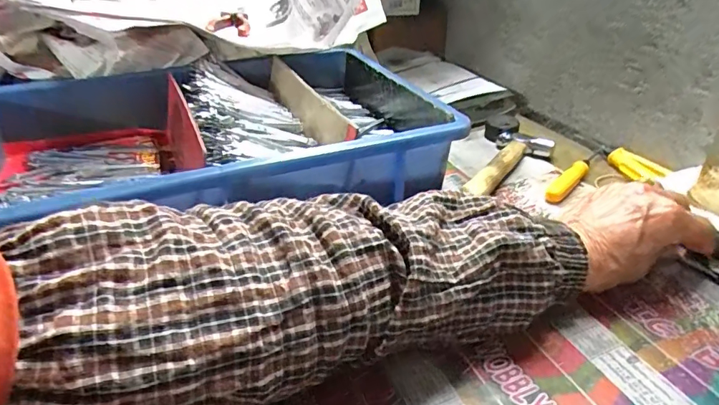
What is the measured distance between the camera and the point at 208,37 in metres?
0.528

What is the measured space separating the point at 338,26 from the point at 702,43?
341mm

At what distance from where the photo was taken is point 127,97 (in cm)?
52.6

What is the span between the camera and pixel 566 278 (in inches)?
11.17

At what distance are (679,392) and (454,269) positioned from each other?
0.147 m

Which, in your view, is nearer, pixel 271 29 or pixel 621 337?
pixel 621 337

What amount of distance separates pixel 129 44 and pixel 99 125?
4.02 inches

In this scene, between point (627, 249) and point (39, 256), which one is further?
point (627, 249)

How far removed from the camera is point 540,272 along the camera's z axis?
26.5cm

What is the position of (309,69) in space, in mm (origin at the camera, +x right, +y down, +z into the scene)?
(-64, -171, 583)

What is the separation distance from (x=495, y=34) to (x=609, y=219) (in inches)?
14.34

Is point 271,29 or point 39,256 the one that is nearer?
point 39,256

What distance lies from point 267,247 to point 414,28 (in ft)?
1.876

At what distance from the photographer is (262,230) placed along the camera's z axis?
0.213 m

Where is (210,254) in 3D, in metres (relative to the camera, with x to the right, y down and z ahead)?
(-0.061, 0.021, 0.185)

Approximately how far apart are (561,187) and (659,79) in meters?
0.141

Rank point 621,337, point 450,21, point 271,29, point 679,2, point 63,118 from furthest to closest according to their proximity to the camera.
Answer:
1. point 450,21
2. point 271,29
3. point 63,118
4. point 679,2
5. point 621,337

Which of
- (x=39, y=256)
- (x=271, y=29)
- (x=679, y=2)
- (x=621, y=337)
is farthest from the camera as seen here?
(x=271, y=29)

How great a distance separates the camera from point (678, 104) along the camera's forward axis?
422mm

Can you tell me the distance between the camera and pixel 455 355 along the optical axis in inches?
10.94

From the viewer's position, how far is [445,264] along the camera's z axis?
25.1 cm

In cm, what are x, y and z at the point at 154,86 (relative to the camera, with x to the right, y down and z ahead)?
(-23.9, -13.5, 52.5)

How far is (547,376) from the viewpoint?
0.878ft
